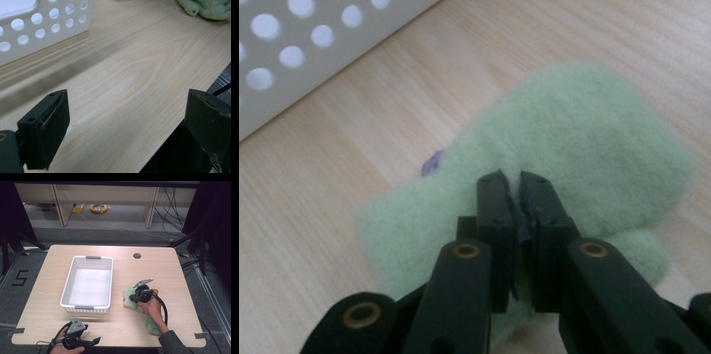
The cloth at (552, 147) appears at a camera distance of 10.9 centimetres.
How much farther pixel (673, 34) is than pixel (278, 247) from the camera: 2.2 centimetres.
The estimated distance from the cloth at (552, 147) to pixel (278, 247) is 11.1 centimetres.
Pixel (267, 220) sits 12.9 centimetres from the camera.
The depth at pixel (696, 40) is 14.4 centimetres.
In the comparison between pixel (631, 160) and pixel (319, 47), the closer to the camera is pixel (631, 160).
Pixel (579, 102) lies at roughly 12.9 centimetres from the camera.
